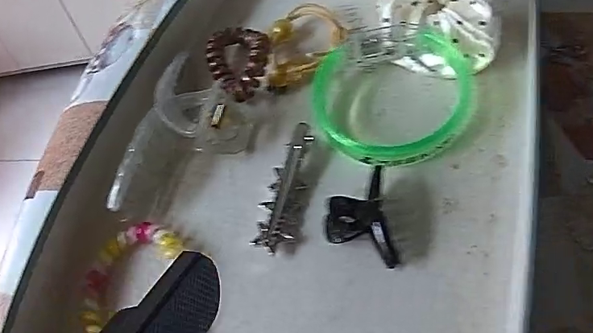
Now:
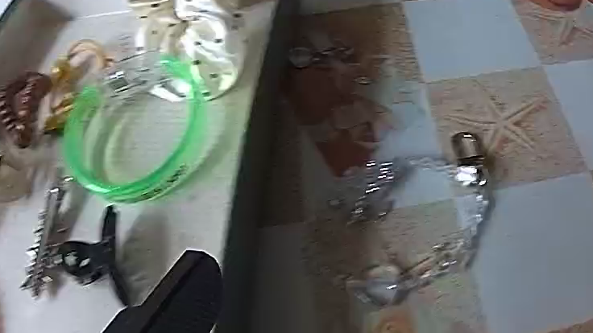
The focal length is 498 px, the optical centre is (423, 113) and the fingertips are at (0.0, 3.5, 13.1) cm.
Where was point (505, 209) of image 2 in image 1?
out of view
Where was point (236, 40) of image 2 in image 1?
[495, 25]
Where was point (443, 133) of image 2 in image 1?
out of view
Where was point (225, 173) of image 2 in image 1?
[488, 145]
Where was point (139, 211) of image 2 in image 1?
[398, 174]
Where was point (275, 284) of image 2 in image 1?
[541, 250]
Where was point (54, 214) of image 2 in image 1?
[295, 170]
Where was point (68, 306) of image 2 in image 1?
[310, 265]
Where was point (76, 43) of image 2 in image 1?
[298, 6]
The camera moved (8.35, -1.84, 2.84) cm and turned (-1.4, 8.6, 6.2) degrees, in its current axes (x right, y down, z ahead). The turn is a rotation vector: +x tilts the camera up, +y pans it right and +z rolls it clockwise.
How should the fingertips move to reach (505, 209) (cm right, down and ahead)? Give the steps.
Same point in image 1: out of view, so can't triangulate
Depth ≈ 20.6 cm
Right of the camera = (x - centre x) · depth / focal length = (505 - 423) · 20.6 / 498 = 3.4 cm
Down from the camera = (y - centre y) · depth / focal length = (209 - 113) · 20.6 / 498 = 4.0 cm
From the fingertips = (right, down, depth) - fingertips = (3.4, 4.0, 20.6) - (0.0, 3.5, 13.1) = (3.4, 0.5, 7.5) cm
Would the fingertips close on that exact spot? no
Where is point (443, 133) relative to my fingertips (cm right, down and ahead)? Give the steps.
Same point in image 1: out of view, so can't triangulate
Depth ≈ 23.1 cm
Right of the camera = (x - centre x) · depth / focal length = (443 - 423) · 23.1 / 498 = 0.9 cm
Down from the camera = (y - centre y) · depth / focal length = (133 - 113) · 23.1 / 498 = 0.9 cm
From the fingertips = (right, down, depth) - fingertips = (0.9, 0.9, 23.1) - (0.0, 3.5, 13.1) = (0.9, -2.6, 10.0) cm
Would the fingertips close on that exact spot? no
